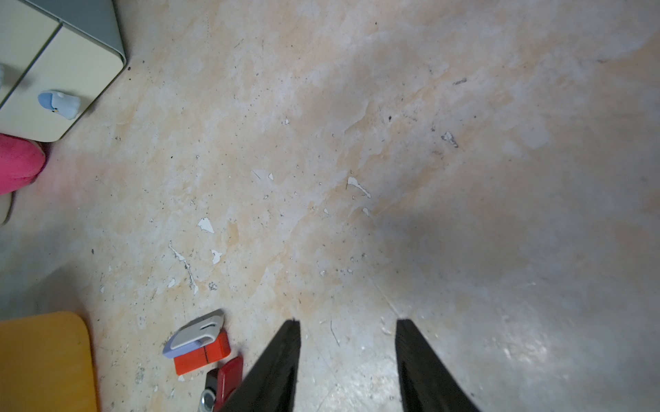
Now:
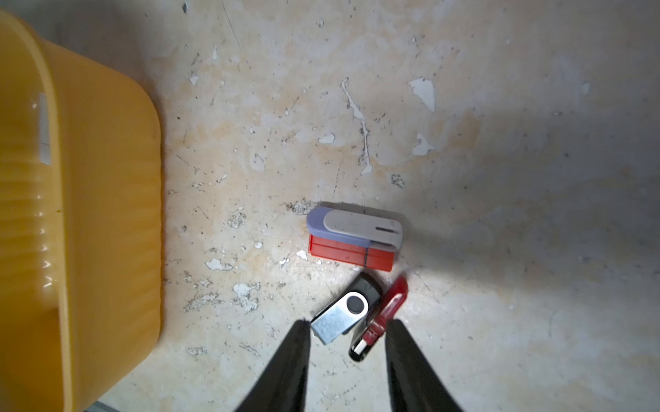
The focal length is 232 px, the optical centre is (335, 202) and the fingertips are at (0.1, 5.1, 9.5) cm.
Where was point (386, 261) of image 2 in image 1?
[217, 350]
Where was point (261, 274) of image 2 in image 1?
out of view
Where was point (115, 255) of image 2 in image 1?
out of view
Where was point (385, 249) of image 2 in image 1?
[214, 341]
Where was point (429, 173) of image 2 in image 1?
[225, 270]
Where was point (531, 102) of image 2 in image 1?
[252, 199]
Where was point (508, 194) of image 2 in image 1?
[267, 257]
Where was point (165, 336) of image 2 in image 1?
out of view
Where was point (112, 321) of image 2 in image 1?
out of view
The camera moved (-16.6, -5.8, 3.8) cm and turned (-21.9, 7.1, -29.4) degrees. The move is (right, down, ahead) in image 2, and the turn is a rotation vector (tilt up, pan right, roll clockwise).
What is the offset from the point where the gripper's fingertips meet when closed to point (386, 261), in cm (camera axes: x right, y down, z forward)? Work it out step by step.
Same point in image 1: (217, 350)
Lens distortion: small
With the camera's turn undone = (217, 350) rotated by (21.9, -7.1, 29.4) degrees = (158, 178)
Disparity in x = 158 − 386 = -228 px
Pixels from centre = 158 − 335 = -177 px
Depth = (focal length × move right − pixels from centre × move ahead) ÷ disparity = (232 × (-16.6) − (-177) × 3.8) ÷ (-228) = (-3851.2 − (-672.6)) ÷ (-228) = -3178.6 ÷ (-228) = 13.9 cm
Right of the camera ≈ 3.1 cm
Down from the camera ≈ 3.3 cm
From the fingertips = (right, down, depth) − fingertips = (3.1, 3.3, 13.9) − (0.1, 5.1, 9.5) = (3.0, -1.8, 4.4) cm
Is that point where the fingertips would close? no
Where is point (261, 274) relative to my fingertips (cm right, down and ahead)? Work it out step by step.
Same point in image 1: out of view, so can't triangulate
Estimated depth ≈ 17.2 cm
Right of the camera ≈ -5.5 cm
Down from the camera ≈ 5.0 cm
From the fingertips = (right, down, depth) − fingertips = (-5.5, 5.0, 17.2) − (0.1, 5.1, 9.5) = (-5.6, -0.1, 7.7) cm
Is that point where the fingertips would close? no
